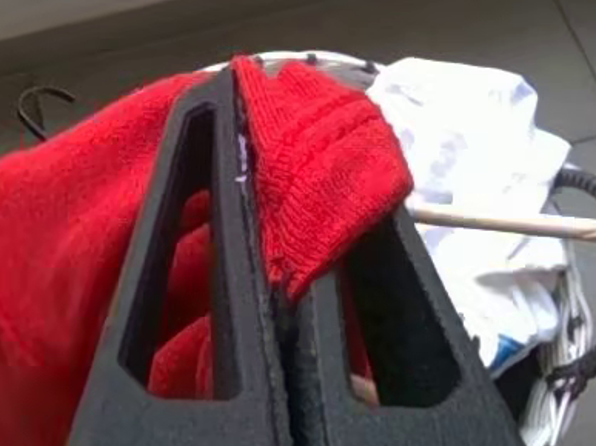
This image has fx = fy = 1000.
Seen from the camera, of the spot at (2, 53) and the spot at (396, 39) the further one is the spot at (396, 39).
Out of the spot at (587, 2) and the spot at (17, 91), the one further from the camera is the spot at (587, 2).
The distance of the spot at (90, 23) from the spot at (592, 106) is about 567 mm.
